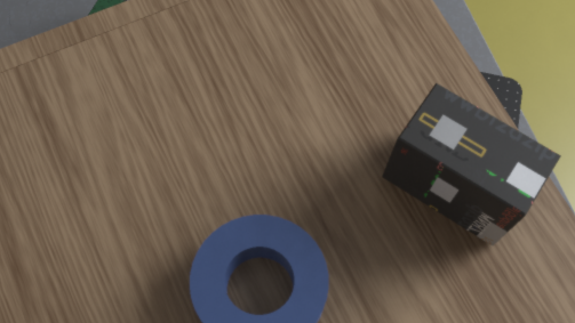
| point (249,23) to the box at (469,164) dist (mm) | 153 |
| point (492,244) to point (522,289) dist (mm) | 26 |
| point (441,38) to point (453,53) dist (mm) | 11 |
